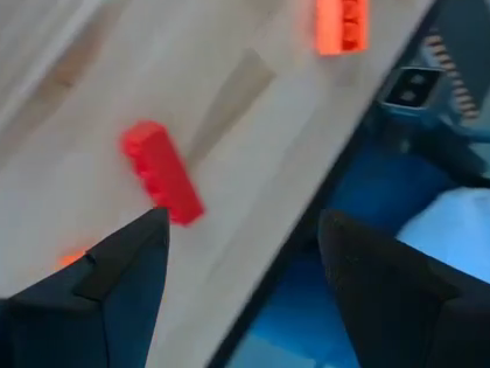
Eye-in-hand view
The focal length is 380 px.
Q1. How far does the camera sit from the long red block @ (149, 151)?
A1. The long red block @ (149, 151) appears at a camera distance of 22.4 centimeters.

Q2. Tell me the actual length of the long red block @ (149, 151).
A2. From one end to the other, the long red block @ (149, 151) is roughly 7.0 centimeters.

